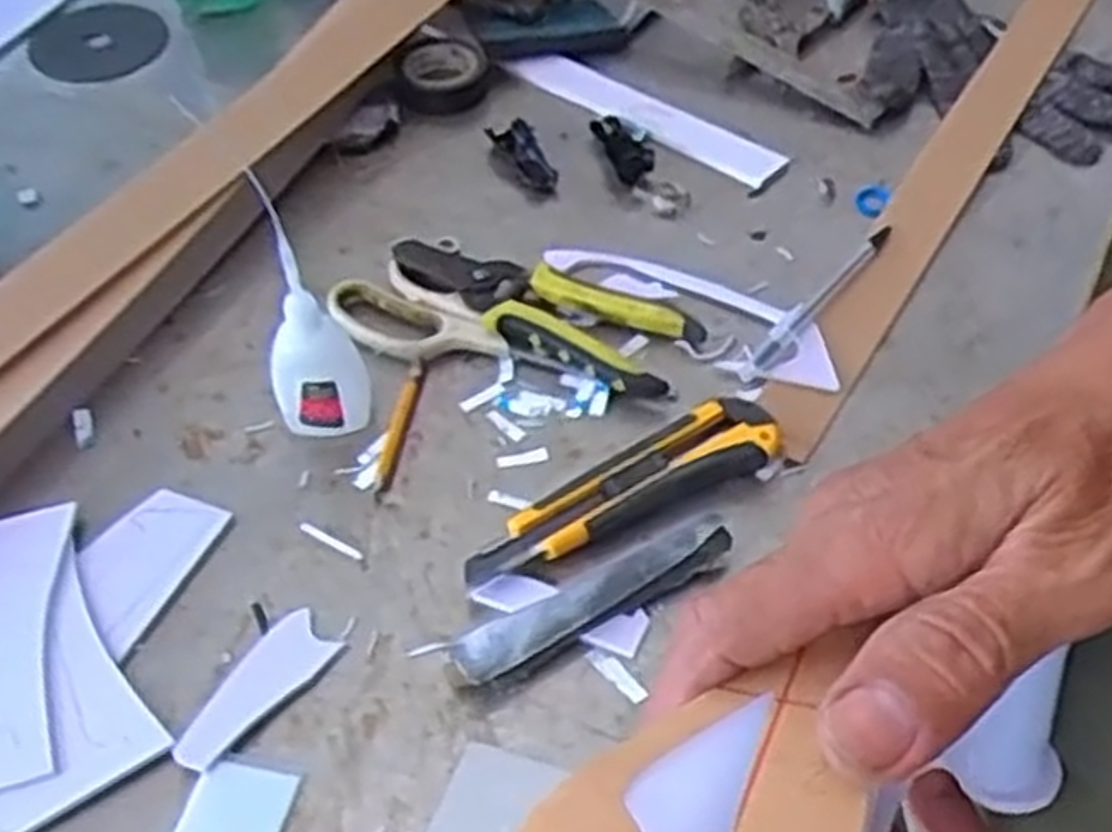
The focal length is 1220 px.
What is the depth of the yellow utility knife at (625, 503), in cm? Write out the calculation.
Edge pixels: (465, 563), (777, 421)
True span parallel to the image plane ≈ 16.2 cm
Span in the image = √((777 - 465)² + (563 - 421)²) = 343 px
Distance = focal length · true span / span in the image = 1220 · 16.2 / 343 = 57.6 cm
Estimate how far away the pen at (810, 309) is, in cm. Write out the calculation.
Edge pixels: (883, 224), (747, 383)
True span parallel to the image plane ≈ 11.3 cm
Span in the image = √((883 - 747)² + (383 - 224)²) = 209 px
Distance = focal length · true span / span in the image = 1220 · 11.3 / 209 = 66.0 cm
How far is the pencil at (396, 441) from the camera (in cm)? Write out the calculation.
Edge pixels: (418, 366), (374, 499)
True span parallel to the image plane ≈ 7.0 cm
Span in the image = √((418 - 374)² + (499 - 366)²) = 140 px
Distance = focal length · true span / span in the image = 1220 · 7.0 / 140 = 61.0 cm
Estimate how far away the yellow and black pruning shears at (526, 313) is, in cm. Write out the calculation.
Edge pixels: (393, 246), (697, 347)
True span parallel to the image plane ≈ 17.1 cm
Span in the image = √((697 - 393)² + (347 - 246)²) = 320 px
Distance = focal length · true span / span in the image = 1220 · 17.1 / 320 = 65.2 cm
